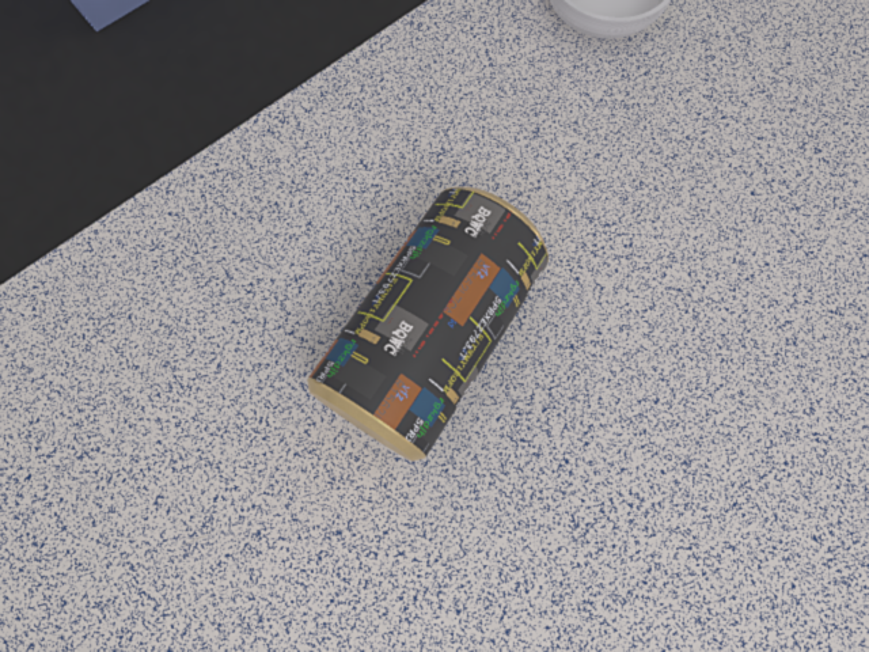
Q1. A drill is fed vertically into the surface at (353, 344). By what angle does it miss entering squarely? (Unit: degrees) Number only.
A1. 35

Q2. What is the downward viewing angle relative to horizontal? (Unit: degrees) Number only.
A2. 73

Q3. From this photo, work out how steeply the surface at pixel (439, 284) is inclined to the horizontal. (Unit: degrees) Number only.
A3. 2

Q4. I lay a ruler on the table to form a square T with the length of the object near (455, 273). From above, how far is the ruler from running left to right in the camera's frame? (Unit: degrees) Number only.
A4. 31

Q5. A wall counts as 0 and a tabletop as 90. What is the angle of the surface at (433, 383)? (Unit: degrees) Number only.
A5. 52

